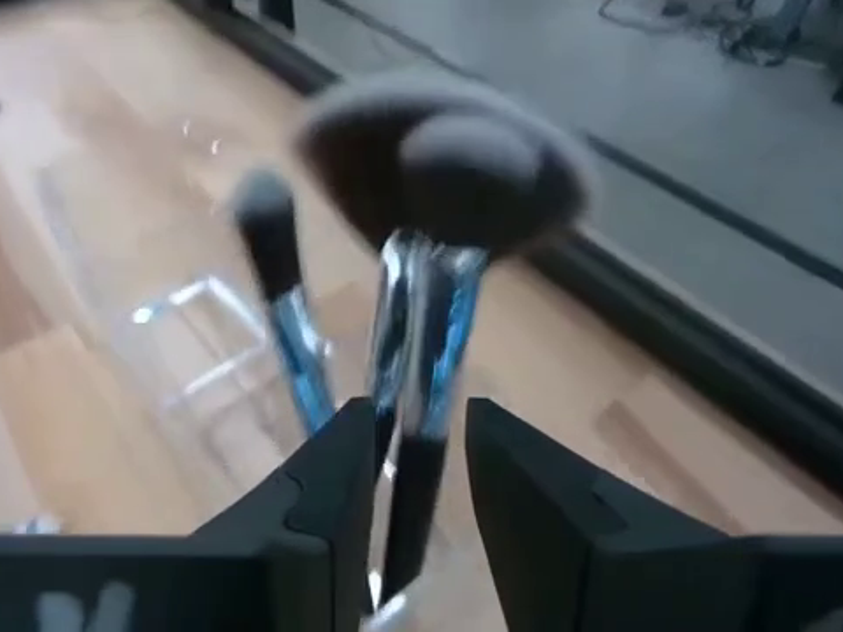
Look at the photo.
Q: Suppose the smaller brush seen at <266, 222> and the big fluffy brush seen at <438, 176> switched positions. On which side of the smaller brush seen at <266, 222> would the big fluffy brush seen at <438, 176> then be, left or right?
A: Left
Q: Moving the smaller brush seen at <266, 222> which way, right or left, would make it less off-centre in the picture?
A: Right
